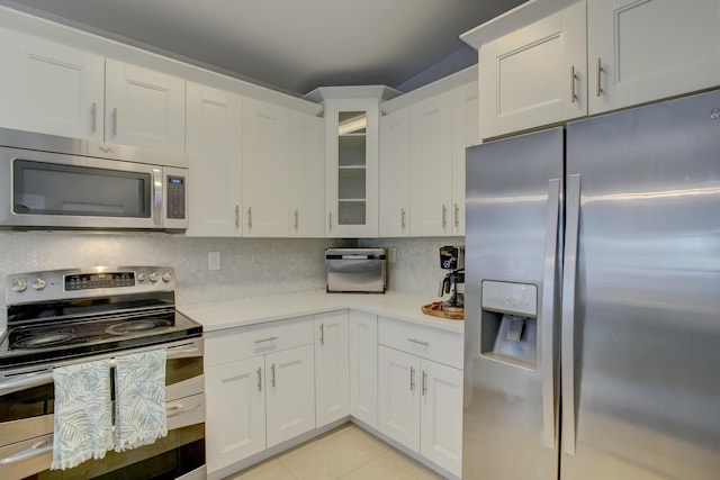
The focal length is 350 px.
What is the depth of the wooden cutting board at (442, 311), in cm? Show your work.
Endpoints: (421, 306), (464, 314)
Actual span ≈ 23.5 cm
Span in the image = sqrt((464 - 421)^2 + (314 - 306)^2) = 44 px
Distance from the camera = focal length * actual span / span in the image = 350 * 23.5 / 44 = 186.9 cm
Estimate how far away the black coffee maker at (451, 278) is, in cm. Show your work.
Endpoints: (451, 245), (451, 311)
Actual span ≈ 37.7 cm
Span in the image = 311 - 245 = 66 px
Distance from the camera = focal length * actual span / span in the image = 350 * 37.7 / 66 = 199.9 cm
